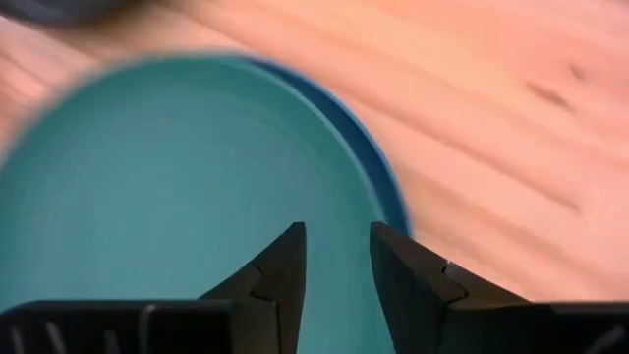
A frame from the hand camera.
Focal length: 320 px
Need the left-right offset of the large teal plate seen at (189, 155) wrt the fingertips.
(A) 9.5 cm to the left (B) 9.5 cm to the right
(A)
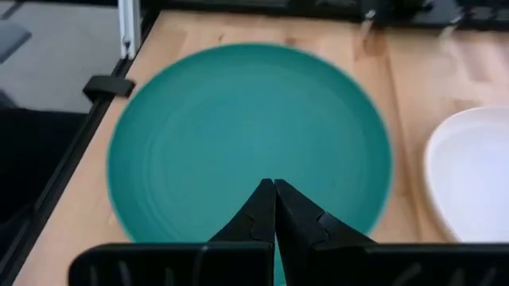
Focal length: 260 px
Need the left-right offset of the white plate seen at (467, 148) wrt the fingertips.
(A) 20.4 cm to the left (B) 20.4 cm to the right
(B)
